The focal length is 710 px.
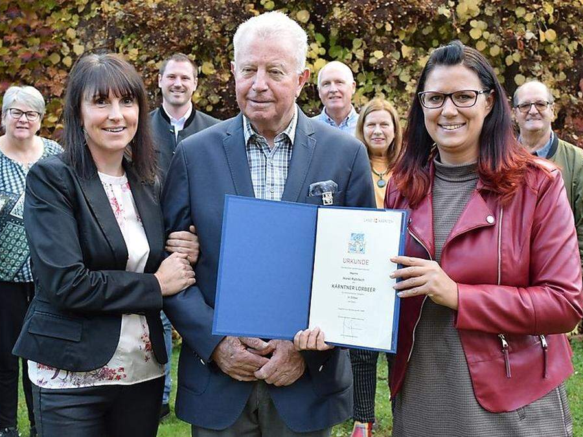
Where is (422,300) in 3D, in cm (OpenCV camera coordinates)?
(43, 27, 236)

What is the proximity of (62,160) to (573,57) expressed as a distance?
6975mm

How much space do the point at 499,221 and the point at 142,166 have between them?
1.38 m

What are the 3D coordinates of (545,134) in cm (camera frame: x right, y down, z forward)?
(185, -61, 525)

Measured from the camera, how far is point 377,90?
764cm

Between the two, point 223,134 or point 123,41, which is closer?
point 223,134

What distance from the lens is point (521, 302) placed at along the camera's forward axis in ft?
7.13

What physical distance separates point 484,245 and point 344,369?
0.72m

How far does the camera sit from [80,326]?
253 centimetres

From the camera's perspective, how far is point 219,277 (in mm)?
2329

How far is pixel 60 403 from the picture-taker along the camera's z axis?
2.53 meters

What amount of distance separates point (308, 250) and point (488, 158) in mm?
662

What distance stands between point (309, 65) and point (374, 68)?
0.72m

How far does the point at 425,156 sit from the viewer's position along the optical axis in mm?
2571

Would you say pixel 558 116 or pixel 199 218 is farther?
pixel 558 116

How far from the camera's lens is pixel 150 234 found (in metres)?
2.67

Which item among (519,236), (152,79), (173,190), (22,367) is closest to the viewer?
(519,236)

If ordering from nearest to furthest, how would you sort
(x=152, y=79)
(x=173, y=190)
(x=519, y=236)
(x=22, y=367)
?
(x=519, y=236)
(x=173, y=190)
(x=22, y=367)
(x=152, y=79)

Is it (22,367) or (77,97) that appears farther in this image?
(22,367)

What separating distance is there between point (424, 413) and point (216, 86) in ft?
18.1

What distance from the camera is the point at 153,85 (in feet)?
24.5

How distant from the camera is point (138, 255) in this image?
265 cm

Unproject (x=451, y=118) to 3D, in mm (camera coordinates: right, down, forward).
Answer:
(524, -328, 2357)
